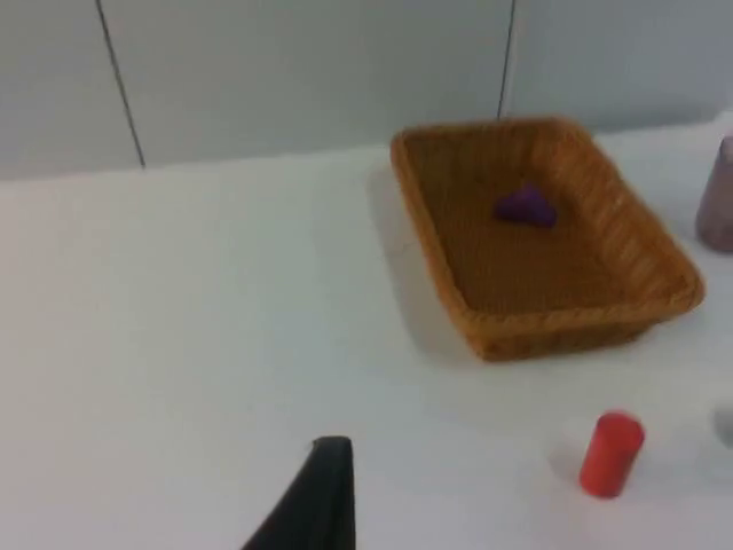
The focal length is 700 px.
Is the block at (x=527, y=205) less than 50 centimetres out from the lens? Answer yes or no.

No.

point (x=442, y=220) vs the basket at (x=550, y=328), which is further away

Point (x=442, y=220) is farther.

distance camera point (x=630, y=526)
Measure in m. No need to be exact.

That's 0.46 metres.

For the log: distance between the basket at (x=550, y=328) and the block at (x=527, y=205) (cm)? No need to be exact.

Approximately 20 centimetres.

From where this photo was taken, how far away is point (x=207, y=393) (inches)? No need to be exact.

Maybe 21 inches.

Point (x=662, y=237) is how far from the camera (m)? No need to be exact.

Roughly 0.60 metres.

